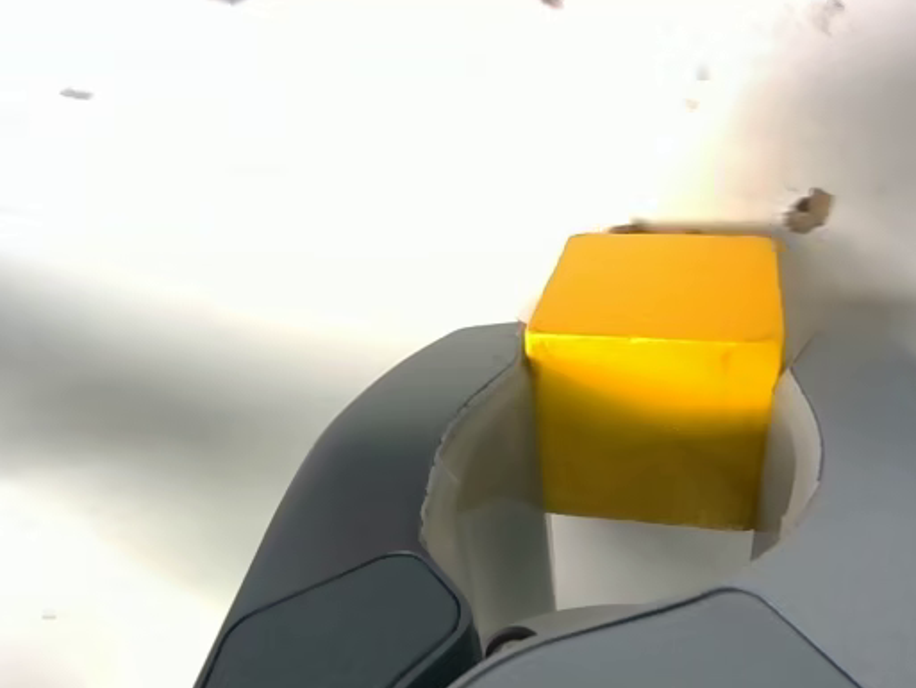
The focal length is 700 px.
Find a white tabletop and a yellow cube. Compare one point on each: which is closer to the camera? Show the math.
White tabletop: at (331, 147), depth ≈ 16.9 cm
Yellow cube: at (656, 372), depth ≈ 10.3 cm
Compare the depths: 10.3 < 16.9
Closer to the camera: yellow cube
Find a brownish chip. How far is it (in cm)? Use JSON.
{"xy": [813, 208], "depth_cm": 14.9}
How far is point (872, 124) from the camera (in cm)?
13.8
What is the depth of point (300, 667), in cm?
6.5
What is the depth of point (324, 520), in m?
0.080
